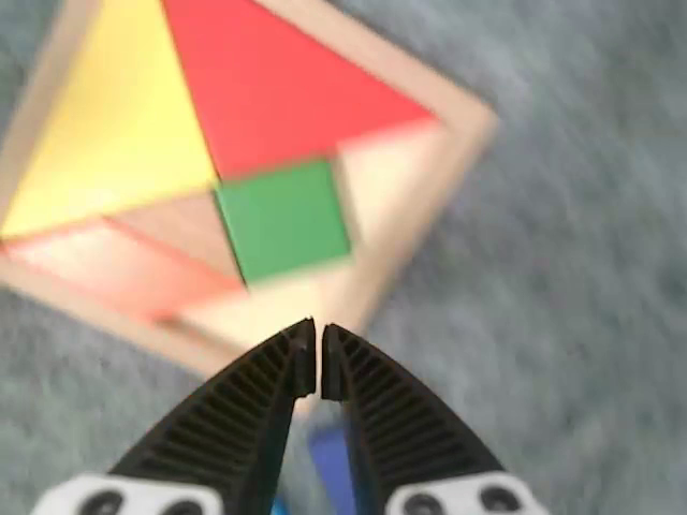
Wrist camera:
Relative to the camera, is point [566, 412] nearer than point [287, 33]? Answer yes or no.
no

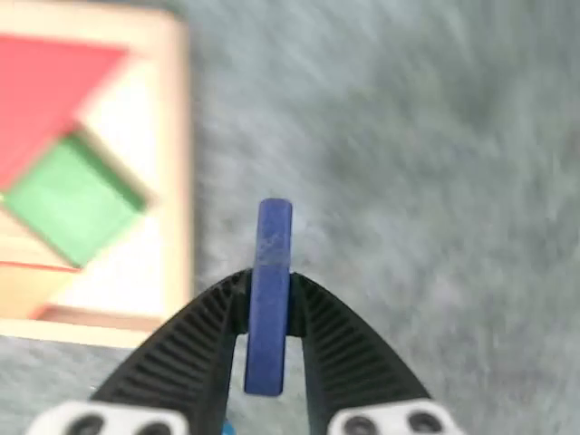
Relative to the camera, is point [57, 103] nearer than point [321, 273]? Answer yes or no.
yes

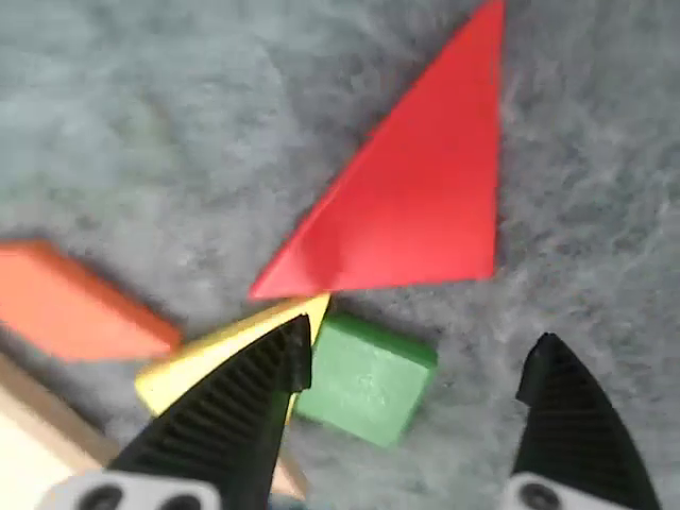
Relative to the camera, is the green square at pixel [368, 389] nearer than point [258, 22]? Answer yes or no.
no

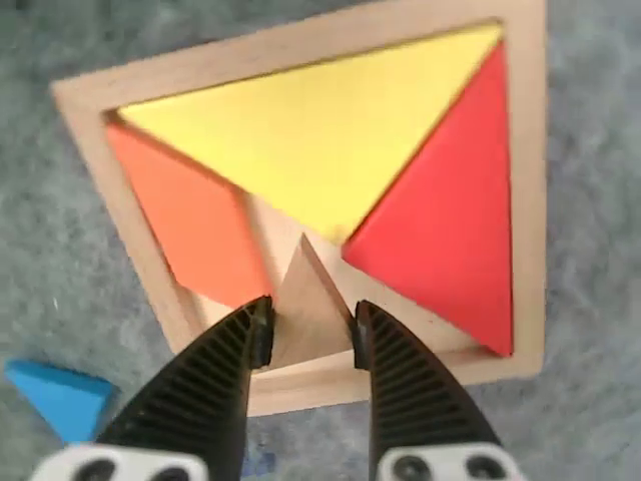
Relative to the camera, is the blue triangle at pixel [59, 396] nearer than the yellow triangle at pixel [309, 141]? Answer yes or no.
no

